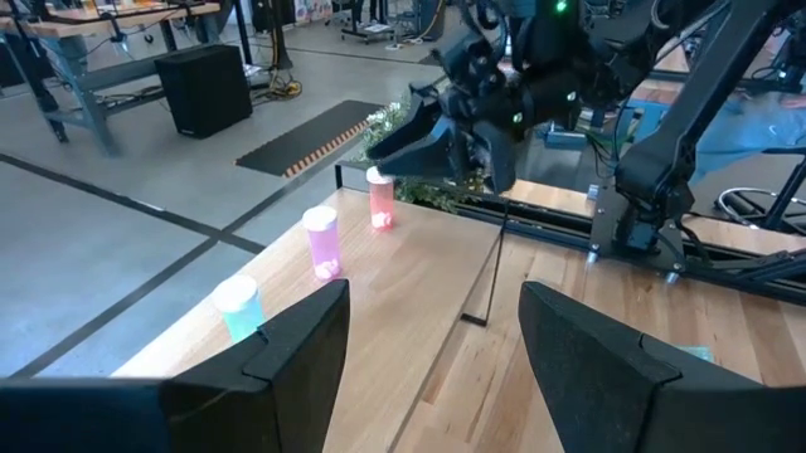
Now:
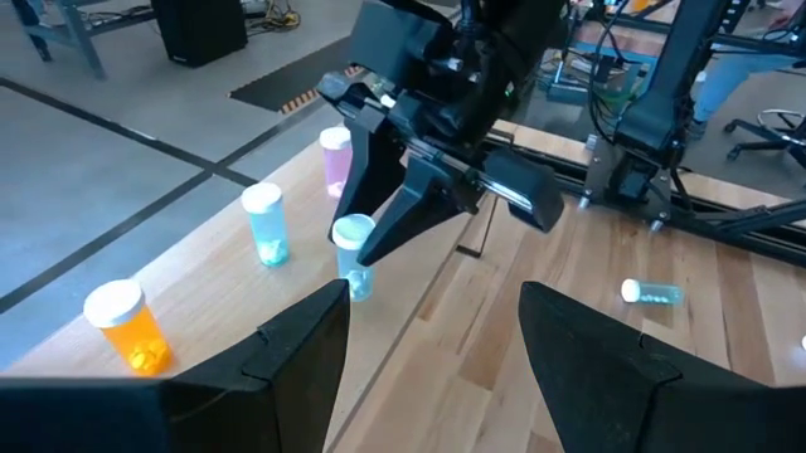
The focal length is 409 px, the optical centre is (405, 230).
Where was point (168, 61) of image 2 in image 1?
[176, 134]
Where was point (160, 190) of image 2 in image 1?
[166, 260]
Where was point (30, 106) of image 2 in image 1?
[45, 186]
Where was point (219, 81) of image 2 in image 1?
[225, 150]
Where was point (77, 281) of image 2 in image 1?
[78, 360]
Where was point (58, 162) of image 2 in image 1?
[67, 239]
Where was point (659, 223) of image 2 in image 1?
[674, 275]
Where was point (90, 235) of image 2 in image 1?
[94, 311]
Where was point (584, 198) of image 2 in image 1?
[592, 252]
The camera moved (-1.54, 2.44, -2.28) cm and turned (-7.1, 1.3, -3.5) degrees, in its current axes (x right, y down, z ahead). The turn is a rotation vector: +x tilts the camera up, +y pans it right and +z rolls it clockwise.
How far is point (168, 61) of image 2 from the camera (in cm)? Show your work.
In image 1: (176, 134)
Lens distortion: small
Without the rotation = (176, 134) rotated by (7.1, -1.3, 3.5) degrees = (162, 62)
Disparity in x = 162 - 168 = -6 px, too small to triangulate
Estimated depth: about 298.8 cm
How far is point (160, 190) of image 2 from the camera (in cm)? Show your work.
In image 1: (166, 260)
Lens distortion: small
Without the rotation = (166, 260) rotated by (7.1, -1.3, 3.5) degrees = (153, 194)
Disparity in x = 153 - 160 = -7 px, too small to triangulate
Estimated depth: about 188.7 cm
